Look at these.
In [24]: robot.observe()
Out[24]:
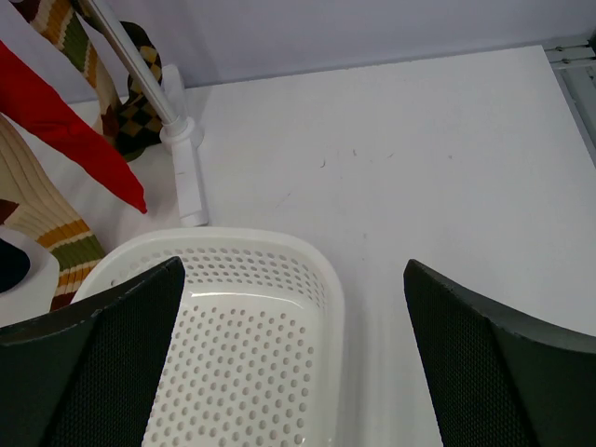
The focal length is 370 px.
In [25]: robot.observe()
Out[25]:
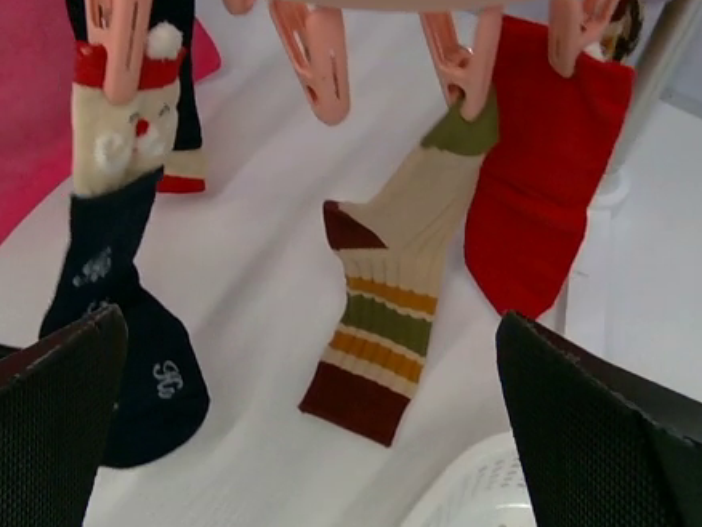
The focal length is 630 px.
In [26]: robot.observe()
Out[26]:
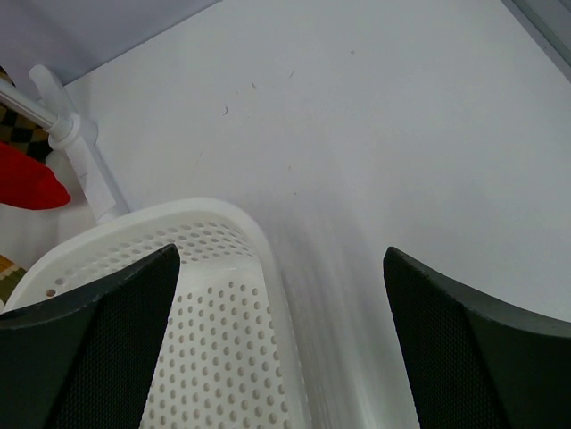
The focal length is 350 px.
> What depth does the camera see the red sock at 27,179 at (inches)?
14.2 inches.
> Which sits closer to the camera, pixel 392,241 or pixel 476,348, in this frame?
Pixel 476,348.
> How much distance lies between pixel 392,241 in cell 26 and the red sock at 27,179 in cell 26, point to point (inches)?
14.6 inches.
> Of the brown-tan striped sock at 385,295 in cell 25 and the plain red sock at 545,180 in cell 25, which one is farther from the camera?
The brown-tan striped sock.
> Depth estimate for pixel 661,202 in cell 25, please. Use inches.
21.2 inches.
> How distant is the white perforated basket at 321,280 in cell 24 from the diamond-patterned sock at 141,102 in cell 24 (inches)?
15.6 inches.
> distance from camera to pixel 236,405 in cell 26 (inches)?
10.4 inches.
